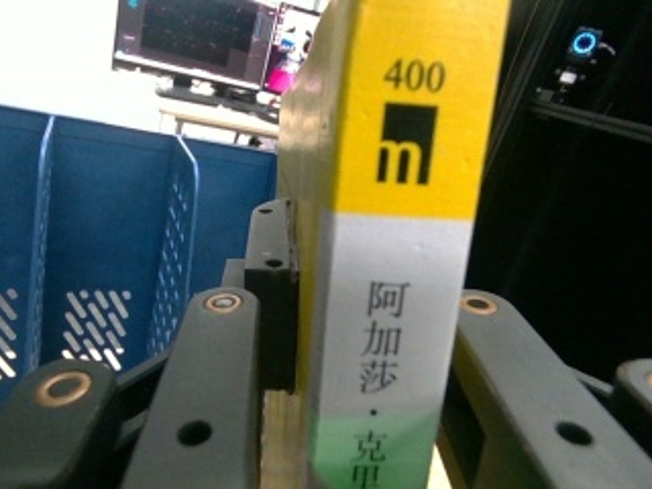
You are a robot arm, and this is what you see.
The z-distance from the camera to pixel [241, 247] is 1.3 feet.
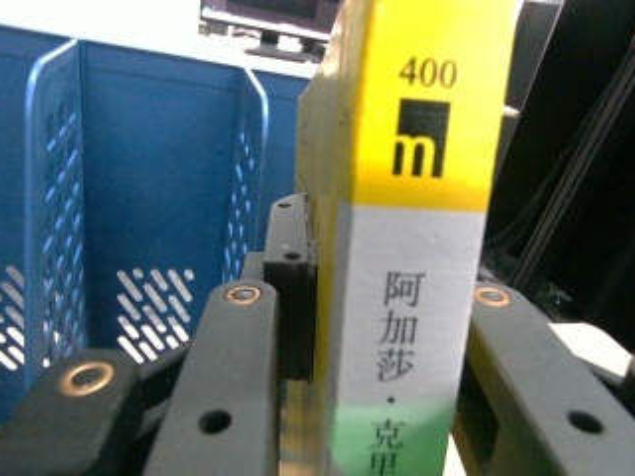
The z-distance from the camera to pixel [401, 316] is 0.2 feet.
